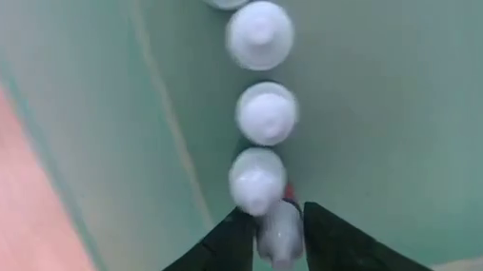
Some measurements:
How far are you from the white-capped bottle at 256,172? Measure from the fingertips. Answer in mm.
22 millimetres
